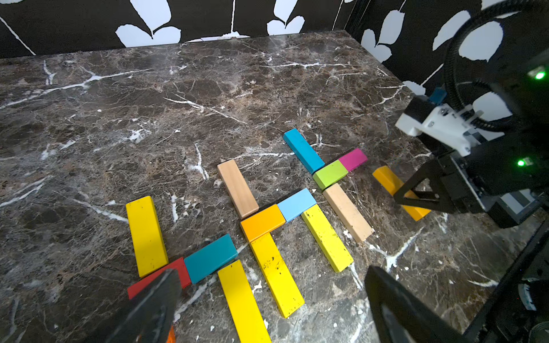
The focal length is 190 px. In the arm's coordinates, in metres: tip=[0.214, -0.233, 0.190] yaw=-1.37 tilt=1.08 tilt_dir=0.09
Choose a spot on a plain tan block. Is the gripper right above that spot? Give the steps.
Plain tan block: at (238, 188)
Where the gripper would land: (243, 293)
Offset right in the picture ~ -0.018 m
Offset up in the picture ~ 0.128 m
Picture right, in the arm's axes = (cos(yaw), sin(yaw)) = (cos(-1.37), sin(-1.37)) = (0.199, -0.980)
Picture up, in the arm's axes = (-sin(yaw), cos(yaw)) = (0.980, 0.199)
Move = offset right * picture right + offset up * picture up = -0.018 * (0.199, -0.980) + 0.128 * (0.980, 0.199) = (0.122, 0.043) m
New position = tip + move = (0.214, -0.233) + (0.122, 0.043) = (0.336, -0.190) m
Distance to move = sqrt(0.122**2 + 0.043**2) = 0.129 m
Lined up (within 0.02 m)? 0.129 >= 0.02, so no
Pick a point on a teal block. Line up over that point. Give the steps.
Teal block: at (211, 257)
Where the gripper would land: (243, 293)
Offset right in the picture ~ -0.043 m
Offset up in the picture ~ 0.035 m
Picture right, in the arm's axes = (cos(yaw), sin(yaw)) = (cos(-1.37), sin(-1.37)) = (0.199, -0.980)
Picture up, in the arm's axes = (-sin(yaw), cos(yaw)) = (0.980, 0.199)
Move = offset right * picture right + offset up * picture up = -0.043 * (0.199, -0.980) + 0.035 * (0.980, 0.199) = (0.026, 0.049) m
New position = tip + move = (0.214, -0.233) + (0.026, 0.049) = (0.240, -0.184) m
Distance to move = sqrt(0.026**2 + 0.049**2) = 0.055 m
Lined up to begin with (within 0.02 m)? 0.055 >= 0.02, so no
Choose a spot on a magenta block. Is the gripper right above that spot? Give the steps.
Magenta block: at (353, 159)
Where the gripper would land: (243, 293)
Offset right in the picture ~ 0.195 m
Offset up in the picture ~ 0.207 m
Picture right, in the arm's axes = (cos(yaw), sin(yaw)) = (cos(-1.37), sin(-1.37)) = (0.199, -0.980)
Picture up, in the arm's axes = (-sin(yaw), cos(yaw)) = (0.980, 0.199)
Move = offset right * picture right + offset up * picture up = 0.195 * (0.199, -0.980) + 0.207 * (0.980, 0.199) = (0.242, -0.150) m
New position = tip + move = (0.214, -0.233) + (0.242, -0.150) = (0.456, -0.383) m
Distance to move = sqrt(0.242**2 + (-0.150)**2) = 0.285 m
Lined up (within 0.02 m)? 0.285 >= 0.02, so no
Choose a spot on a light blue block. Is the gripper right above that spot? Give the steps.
Light blue block: at (297, 205)
Where the gripper would land: (243, 293)
Offset right in the picture ~ 0.074 m
Offset up in the picture ~ 0.109 m
Picture right, in the arm's axes = (cos(yaw), sin(yaw)) = (cos(-1.37), sin(-1.37)) = (0.199, -0.980)
Picture up, in the arm's axes = (-sin(yaw), cos(yaw)) = (0.980, 0.199)
Move = offset right * picture right + offset up * picture up = 0.074 * (0.199, -0.980) + 0.109 * (0.980, 0.199) = (0.122, -0.051) m
New position = tip + move = (0.214, -0.233) + (0.122, -0.051) = (0.336, -0.284) m
Distance to move = sqrt(0.122**2 + (-0.051)**2) = 0.132 m
Lined up (within 0.02 m)? 0.132 >= 0.02, so no
